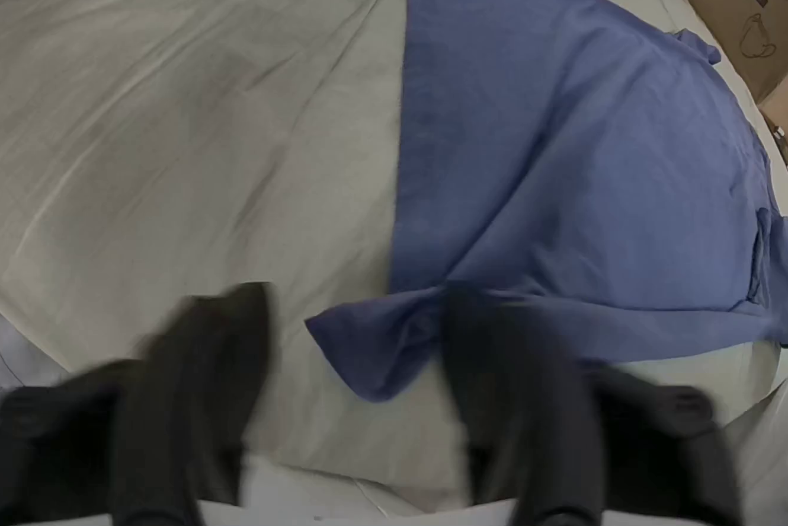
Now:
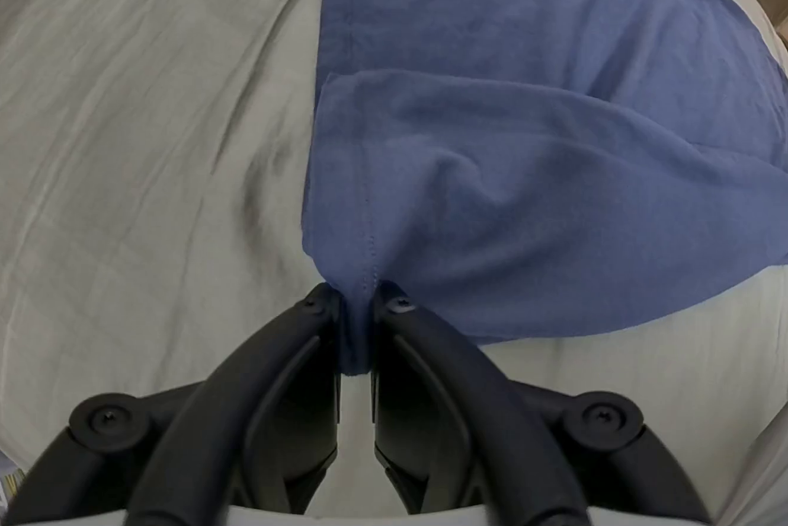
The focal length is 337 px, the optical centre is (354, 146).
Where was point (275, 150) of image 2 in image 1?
[376, 69]
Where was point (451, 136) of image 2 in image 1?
[490, 86]
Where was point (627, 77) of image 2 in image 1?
[609, 88]
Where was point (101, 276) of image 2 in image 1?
[216, 123]
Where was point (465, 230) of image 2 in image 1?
[499, 137]
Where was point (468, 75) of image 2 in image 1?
[501, 60]
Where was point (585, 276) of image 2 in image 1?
[578, 191]
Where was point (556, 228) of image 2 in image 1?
[557, 153]
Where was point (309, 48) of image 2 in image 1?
[399, 21]
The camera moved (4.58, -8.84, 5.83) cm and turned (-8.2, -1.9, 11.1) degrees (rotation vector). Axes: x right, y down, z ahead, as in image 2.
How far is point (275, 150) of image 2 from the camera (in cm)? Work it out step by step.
Match in image 1: (376, 69)
Lens distortion: small
Corrected for the turn = (376, 69) rotated by (8.2, 1.9, -11.1) degrees = (368, 12)
Parallax in y = 12 - 150 = -138 px
Pixels from centre = 12 - 146 = -134 px
Depth = (focal length * move down - pixels from centre * move ahead) / parallax = (337 * (-8.84) - (-134) * 5.83) / (-138) = (-2979.08 - (-781.22)) / (-138) = -2197.86 / (-138) = 15.9 cm
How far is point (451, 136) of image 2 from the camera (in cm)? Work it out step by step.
Match in image 1: (490, 86)
Lens distortion: too large to triangulate
Depth by eye: about 15.5 cm
